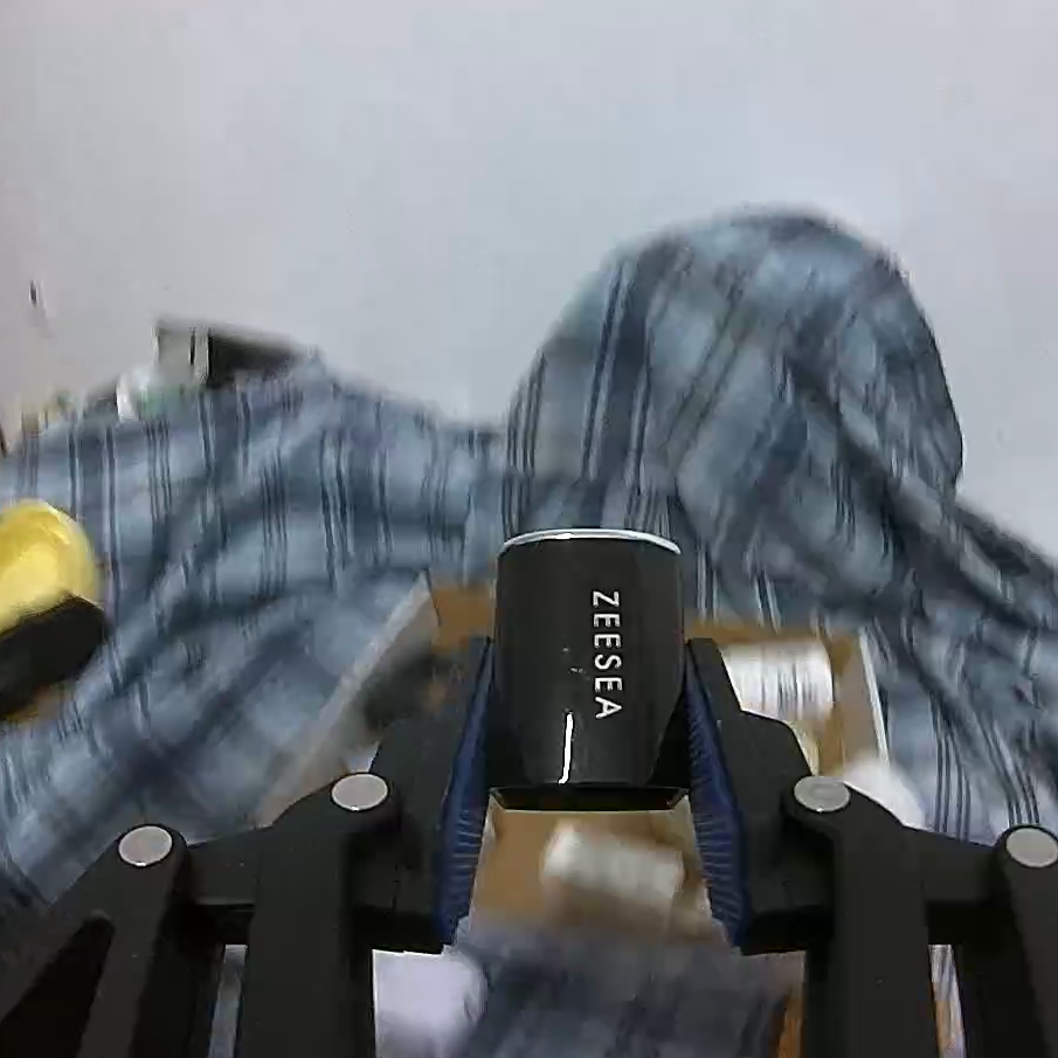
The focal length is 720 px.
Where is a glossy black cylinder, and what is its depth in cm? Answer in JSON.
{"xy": [590, 622], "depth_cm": 10.5}
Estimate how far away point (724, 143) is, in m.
0.437
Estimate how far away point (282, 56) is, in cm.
51.5
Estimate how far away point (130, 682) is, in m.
0.326
